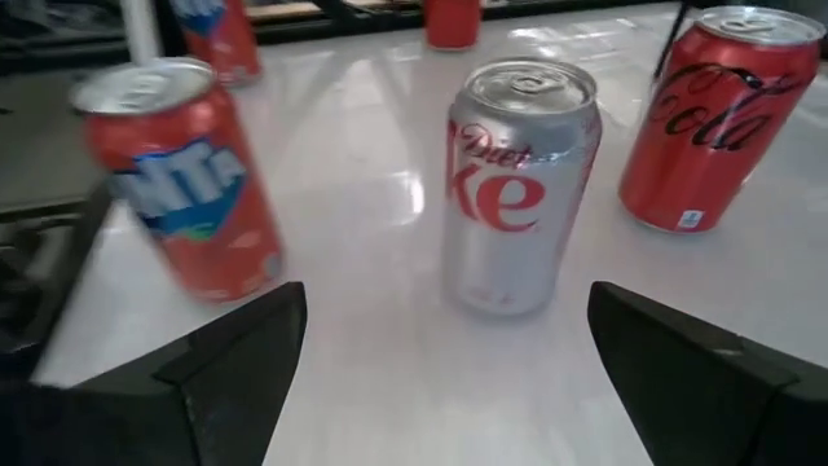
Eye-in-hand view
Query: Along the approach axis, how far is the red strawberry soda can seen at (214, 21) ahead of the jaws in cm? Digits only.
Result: 36.0
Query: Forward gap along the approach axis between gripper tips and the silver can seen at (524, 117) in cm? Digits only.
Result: 7.1
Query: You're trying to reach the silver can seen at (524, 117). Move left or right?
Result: right
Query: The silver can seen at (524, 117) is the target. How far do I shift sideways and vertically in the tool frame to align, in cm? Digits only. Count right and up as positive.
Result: [3.3, 4.0]
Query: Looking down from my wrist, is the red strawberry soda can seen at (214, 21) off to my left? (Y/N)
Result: Y
